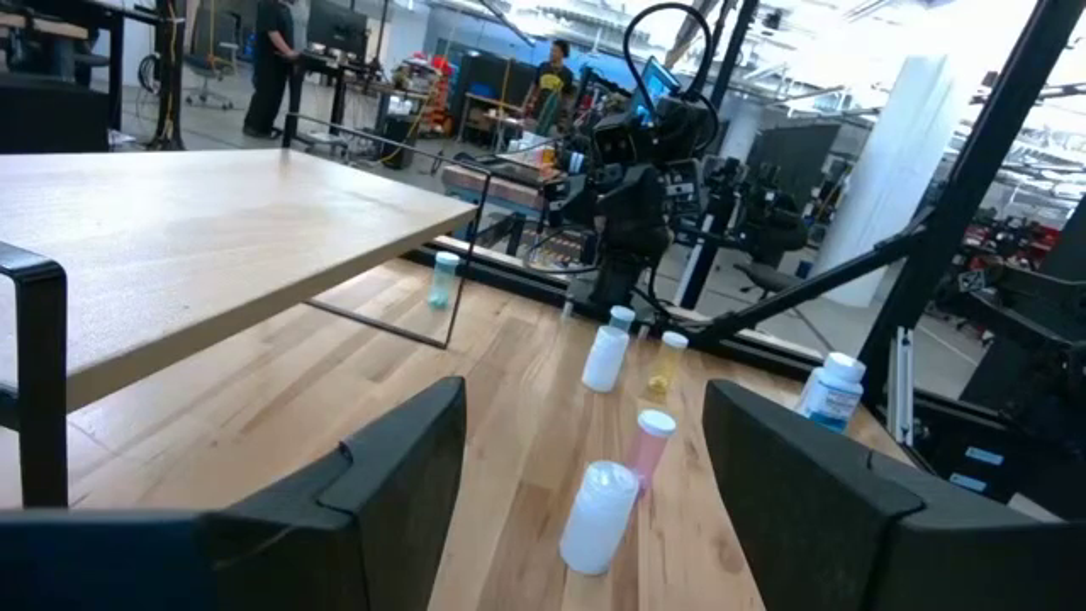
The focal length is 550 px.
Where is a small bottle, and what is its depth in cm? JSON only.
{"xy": [604, 499], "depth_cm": 30.8}
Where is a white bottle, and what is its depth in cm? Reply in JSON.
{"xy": [832, 396], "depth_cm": 59.2}
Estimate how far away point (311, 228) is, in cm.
30.8
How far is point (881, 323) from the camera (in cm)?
71.5
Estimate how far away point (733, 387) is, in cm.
10.0
